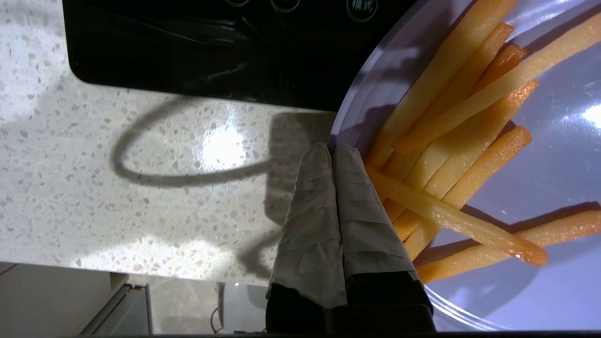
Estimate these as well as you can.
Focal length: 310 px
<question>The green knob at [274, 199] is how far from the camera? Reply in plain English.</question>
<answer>This image doesn't seem to have a green knob in it.</answer>
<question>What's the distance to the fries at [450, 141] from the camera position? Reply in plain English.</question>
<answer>The estimated depth of the fries at [450, 141] from the camera is 131 mm.</answer>
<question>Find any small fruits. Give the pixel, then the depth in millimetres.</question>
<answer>I can't tell, because I don't see any small fruits.</answer>
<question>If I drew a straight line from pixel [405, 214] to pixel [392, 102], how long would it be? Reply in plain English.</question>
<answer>The distance from pixel [405, 214] to pixel [392, 102] is 52 mm.</answer>
